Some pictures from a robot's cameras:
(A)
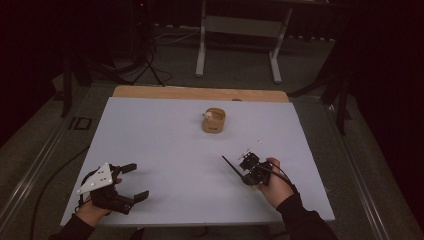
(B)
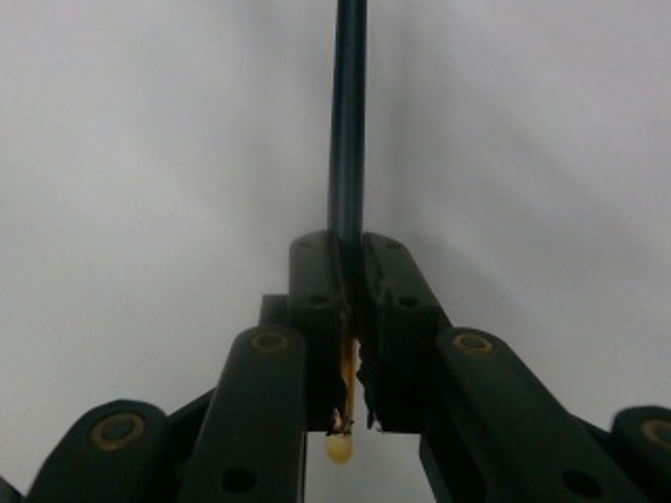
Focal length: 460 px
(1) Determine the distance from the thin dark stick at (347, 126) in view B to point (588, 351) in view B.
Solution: About 4 inches.
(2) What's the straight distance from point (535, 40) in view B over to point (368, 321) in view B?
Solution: About 4 inches.
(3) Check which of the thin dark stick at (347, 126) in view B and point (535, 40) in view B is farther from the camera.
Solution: Point (535, 40) in view B.
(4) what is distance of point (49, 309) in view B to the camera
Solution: About 5 inches.
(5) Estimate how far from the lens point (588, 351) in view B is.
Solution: About 6 inches.
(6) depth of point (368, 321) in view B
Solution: About 3 inches.
